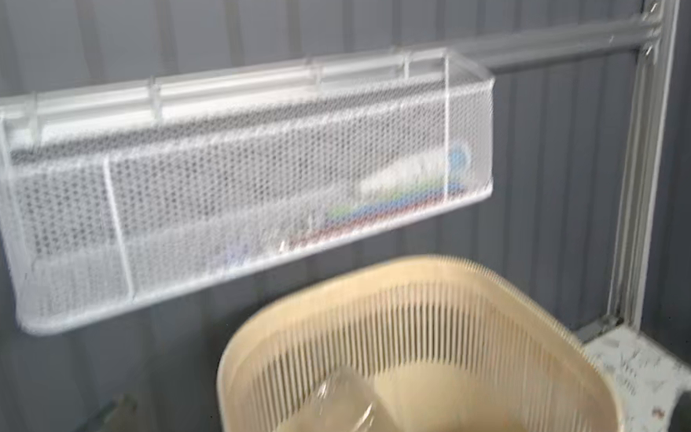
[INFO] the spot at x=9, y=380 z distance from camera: 52.3cm
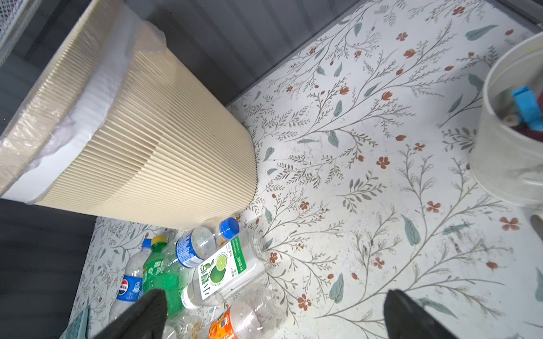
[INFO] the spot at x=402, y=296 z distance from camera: 8.4cm
